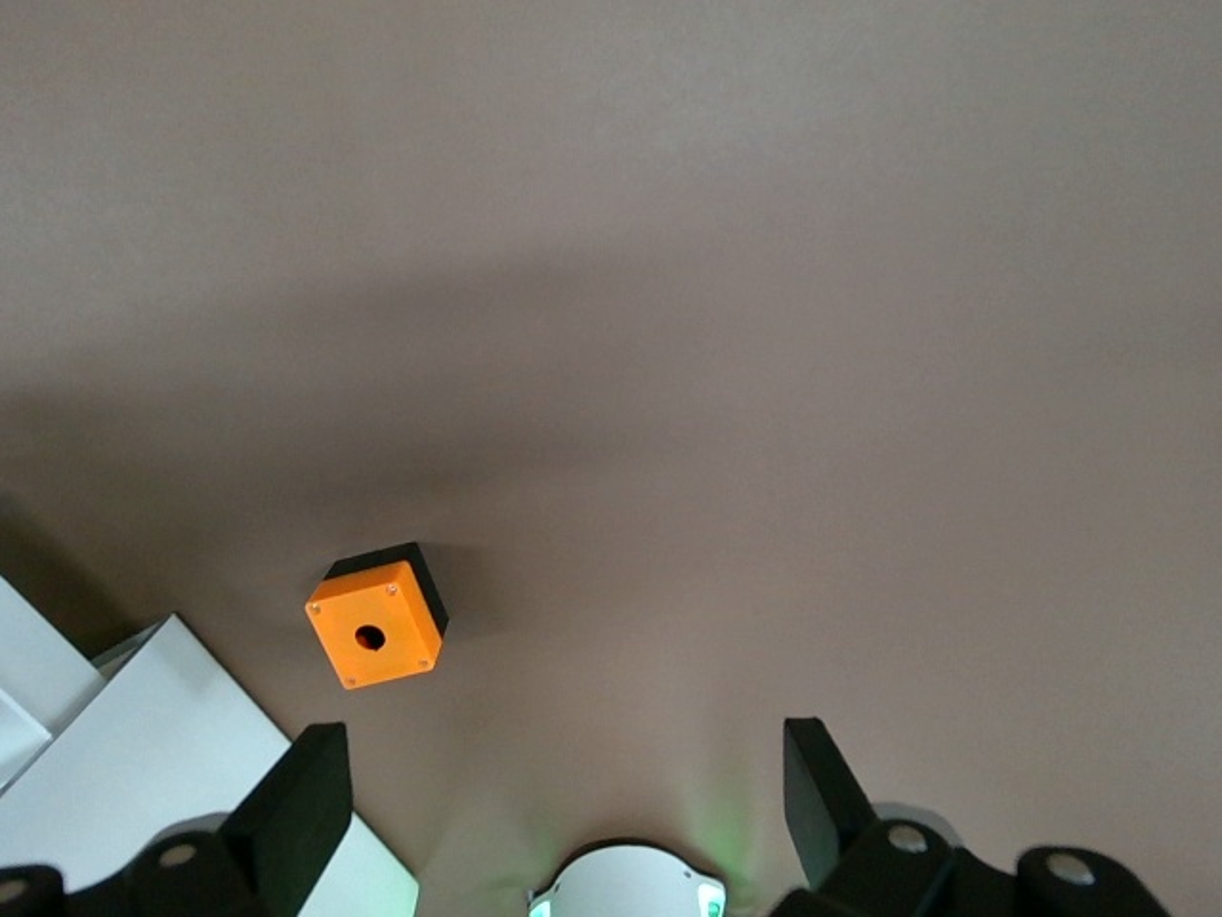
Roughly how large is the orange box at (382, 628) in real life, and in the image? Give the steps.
Real span ≈ 9.7 cm
Edges: (354, 559), (403, 677)
Span in pixels = √((403 − 354)² + (677 − 559)²) = 128 px
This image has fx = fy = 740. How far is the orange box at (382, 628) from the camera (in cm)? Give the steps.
Distance = focal length × real span / span in pixels = 740 × 9.7 / 128 = 56.1 cm
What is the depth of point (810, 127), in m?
0.47
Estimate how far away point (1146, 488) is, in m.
0.56
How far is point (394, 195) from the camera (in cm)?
48.1
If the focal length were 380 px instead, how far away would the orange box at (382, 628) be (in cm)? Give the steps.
Distance = focal length × real span / span in pixels = 380 × 9.7 / 128 = 28.8 cm
